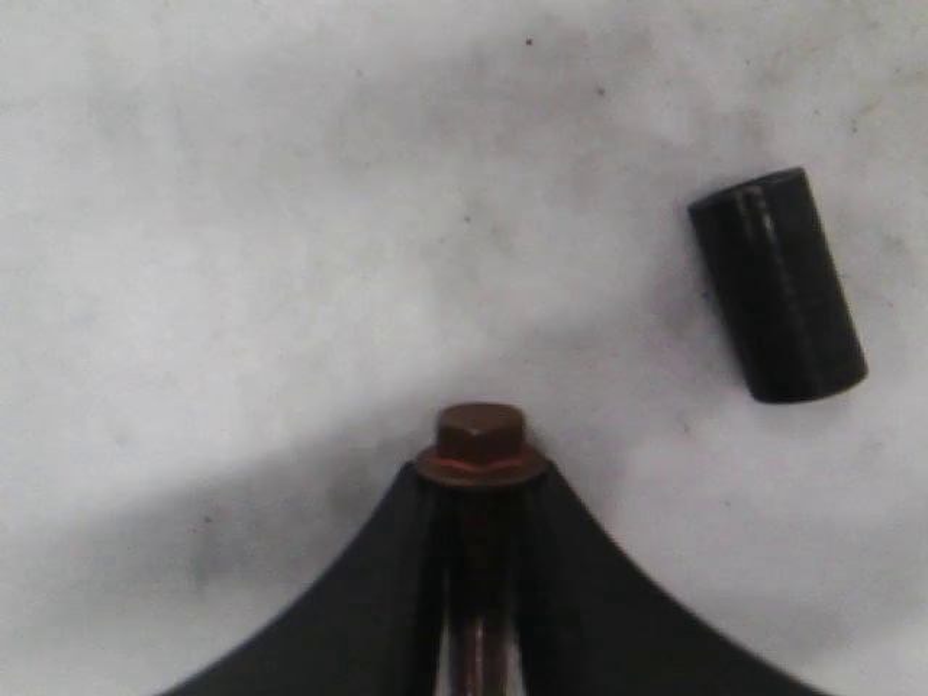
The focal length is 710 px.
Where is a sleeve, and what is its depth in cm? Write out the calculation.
Position in the image: (779, 284)
Edges: (742, 183), (813, 400)
Size in pixels = √((813 - 742)² + (400 - 183)²) = 228 px
True size ≈ 3.2 cm
Depth = focal length × true size / size in pixels = 710 × 3.2 / 228 = 10.0 cm
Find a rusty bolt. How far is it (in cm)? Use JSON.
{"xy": [479, 442], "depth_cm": 10.7}
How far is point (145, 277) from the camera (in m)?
0.108
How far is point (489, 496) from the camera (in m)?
0.104
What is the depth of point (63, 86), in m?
0.103
